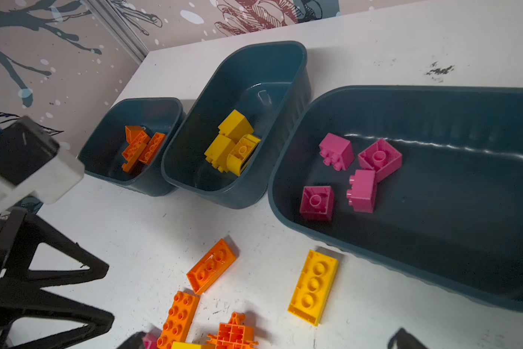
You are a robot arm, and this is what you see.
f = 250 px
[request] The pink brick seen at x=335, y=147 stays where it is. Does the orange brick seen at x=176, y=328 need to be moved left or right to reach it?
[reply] Right.
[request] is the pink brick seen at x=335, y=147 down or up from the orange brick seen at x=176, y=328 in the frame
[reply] Up.
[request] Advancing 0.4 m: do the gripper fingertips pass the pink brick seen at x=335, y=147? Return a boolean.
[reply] True
